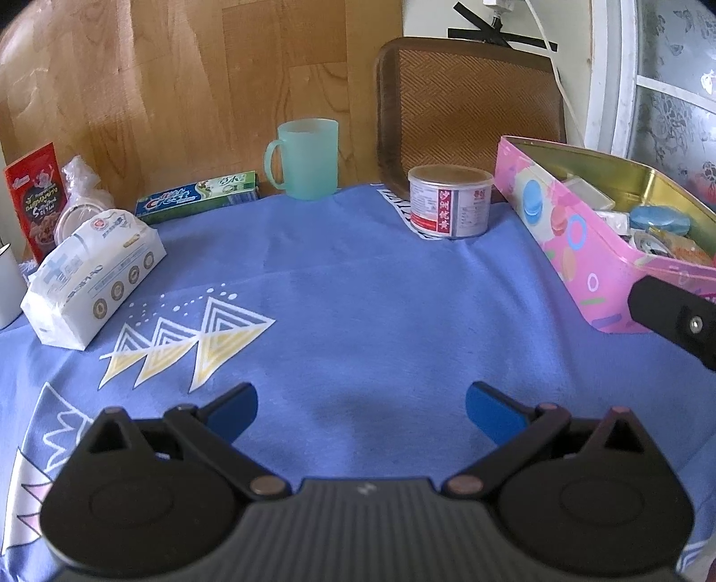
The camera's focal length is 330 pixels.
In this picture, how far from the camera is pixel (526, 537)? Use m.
0.041
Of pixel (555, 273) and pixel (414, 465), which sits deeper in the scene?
pixel (555, 273)
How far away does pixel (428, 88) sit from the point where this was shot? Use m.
0.410
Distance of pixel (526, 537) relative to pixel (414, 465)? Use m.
0.104
